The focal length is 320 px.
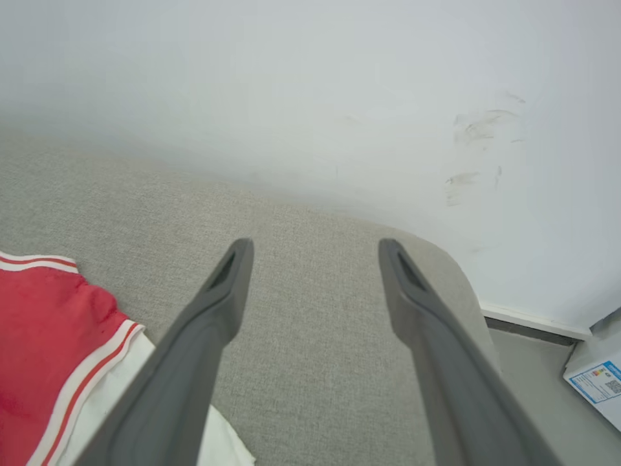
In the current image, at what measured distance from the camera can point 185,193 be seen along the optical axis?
1.249 feet

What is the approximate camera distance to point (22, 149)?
0.370m

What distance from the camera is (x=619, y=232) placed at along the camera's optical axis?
56.1 cm

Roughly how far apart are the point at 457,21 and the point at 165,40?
401 mm

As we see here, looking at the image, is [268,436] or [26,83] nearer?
[268,436]

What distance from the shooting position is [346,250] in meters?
0.374

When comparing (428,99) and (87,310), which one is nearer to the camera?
(87,310)

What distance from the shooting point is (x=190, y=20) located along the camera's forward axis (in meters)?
0.427

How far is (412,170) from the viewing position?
53.4cm

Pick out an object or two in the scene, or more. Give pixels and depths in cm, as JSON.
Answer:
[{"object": "white wall", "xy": [287, 77], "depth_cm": 46.1}, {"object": "blue-edged label", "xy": [603, 382], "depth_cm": 65.1}]

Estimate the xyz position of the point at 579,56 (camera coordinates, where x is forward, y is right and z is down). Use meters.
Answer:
(0.389, 0.352, -0.230)

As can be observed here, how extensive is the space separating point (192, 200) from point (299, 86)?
23.9 centimetres

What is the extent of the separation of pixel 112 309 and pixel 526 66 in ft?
1.804

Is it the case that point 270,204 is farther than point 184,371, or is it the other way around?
point 270,204

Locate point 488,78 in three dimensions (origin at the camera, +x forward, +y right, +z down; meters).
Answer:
(0.423, 0.247, -0.214)

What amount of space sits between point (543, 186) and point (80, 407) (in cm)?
65.6

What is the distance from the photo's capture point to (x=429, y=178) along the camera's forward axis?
0.540 m

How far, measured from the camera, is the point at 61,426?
18.5 cm
